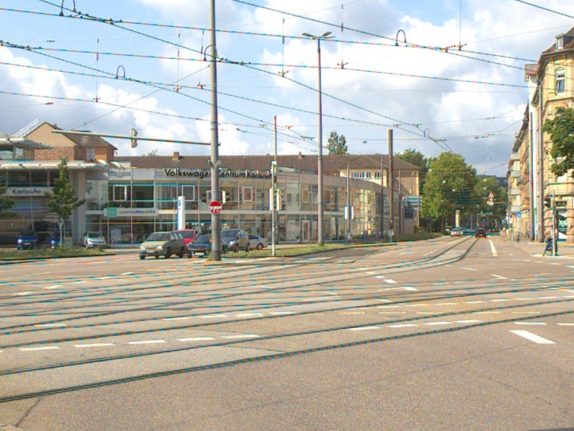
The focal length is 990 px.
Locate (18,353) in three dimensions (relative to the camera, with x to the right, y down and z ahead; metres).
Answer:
(-3.42, 1.67, 12.69)

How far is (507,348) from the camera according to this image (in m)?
13.0

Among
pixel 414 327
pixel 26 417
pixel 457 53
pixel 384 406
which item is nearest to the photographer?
pixel 26 417

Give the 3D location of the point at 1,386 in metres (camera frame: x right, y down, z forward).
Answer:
(-2.83, 1.62, 9.93)

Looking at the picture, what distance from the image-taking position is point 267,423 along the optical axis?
26.8 ft

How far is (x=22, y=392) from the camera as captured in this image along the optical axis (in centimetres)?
963

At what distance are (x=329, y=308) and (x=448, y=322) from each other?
3702 millimetres

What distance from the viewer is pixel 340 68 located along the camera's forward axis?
26651 mm

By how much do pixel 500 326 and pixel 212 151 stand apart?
33.1m

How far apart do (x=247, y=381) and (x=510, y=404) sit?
9.03ft

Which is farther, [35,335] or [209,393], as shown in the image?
[35,335]

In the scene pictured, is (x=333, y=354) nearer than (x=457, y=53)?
Yes

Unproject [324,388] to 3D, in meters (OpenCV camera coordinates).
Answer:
(0.38, 1.64, 9.87)

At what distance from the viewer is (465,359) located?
12.1 metres

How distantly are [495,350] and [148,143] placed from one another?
3734cm

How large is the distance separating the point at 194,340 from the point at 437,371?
416 centimetres

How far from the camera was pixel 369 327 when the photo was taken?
1568 centimetres

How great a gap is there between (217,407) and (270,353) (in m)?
3.76

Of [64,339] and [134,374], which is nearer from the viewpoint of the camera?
[134,374]

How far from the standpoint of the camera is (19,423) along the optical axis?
733 cm

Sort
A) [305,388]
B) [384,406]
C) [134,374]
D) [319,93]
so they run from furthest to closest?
[319,93] → [134,374] → [305,388] → [384,406]

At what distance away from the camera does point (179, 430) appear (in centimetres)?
773

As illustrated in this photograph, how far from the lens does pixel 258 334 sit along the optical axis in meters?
14.8
